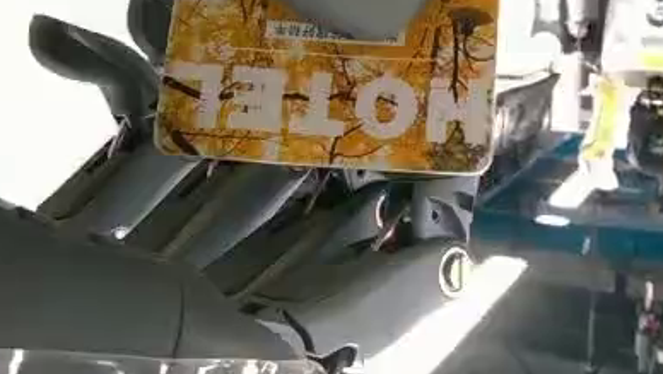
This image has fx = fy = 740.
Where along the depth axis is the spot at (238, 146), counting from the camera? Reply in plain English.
Its depth is about 11.9 cm.

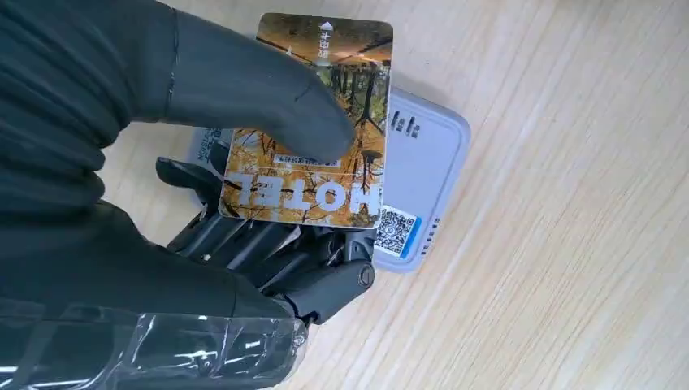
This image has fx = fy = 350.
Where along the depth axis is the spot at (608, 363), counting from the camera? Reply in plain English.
Its depth is about 24.8 cm.

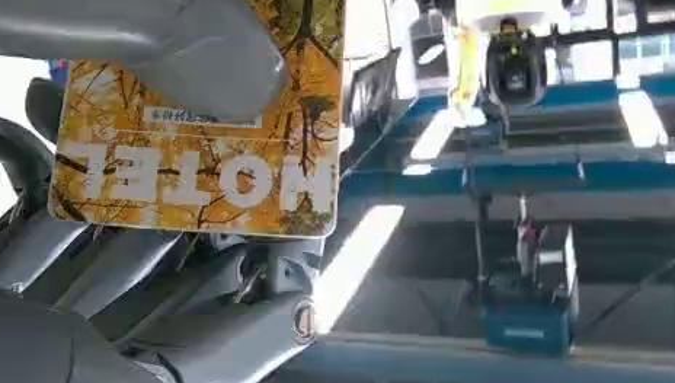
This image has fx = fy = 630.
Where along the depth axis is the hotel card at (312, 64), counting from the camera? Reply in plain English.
Its depth is about 12.2 cm.

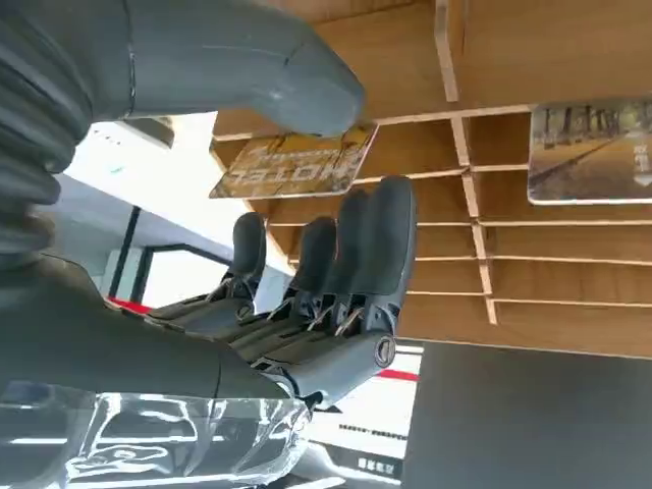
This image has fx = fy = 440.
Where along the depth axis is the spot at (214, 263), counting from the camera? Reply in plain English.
Its depth is about 307.7 cm.

